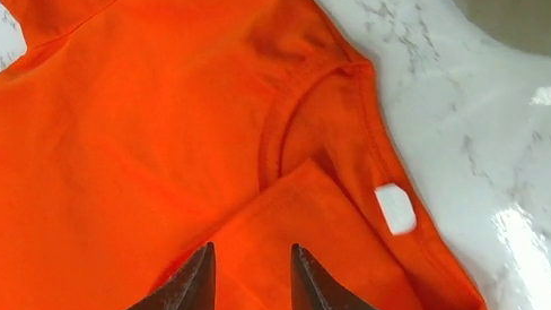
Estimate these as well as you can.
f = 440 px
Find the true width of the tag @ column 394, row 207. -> 1.6 cm
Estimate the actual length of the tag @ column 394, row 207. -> I'd say 2.8 cm.
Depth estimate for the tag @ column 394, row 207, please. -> The depth is 24.4 cm.
